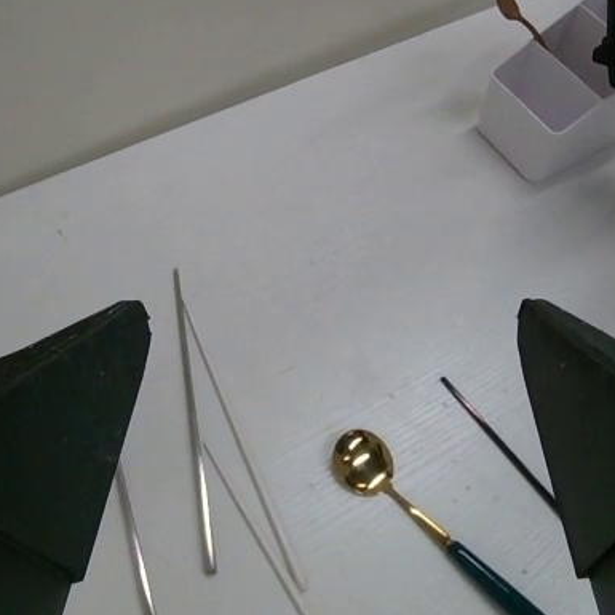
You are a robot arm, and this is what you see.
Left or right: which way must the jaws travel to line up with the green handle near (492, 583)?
Right.
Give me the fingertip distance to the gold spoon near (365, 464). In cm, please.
32.3 centimetres.
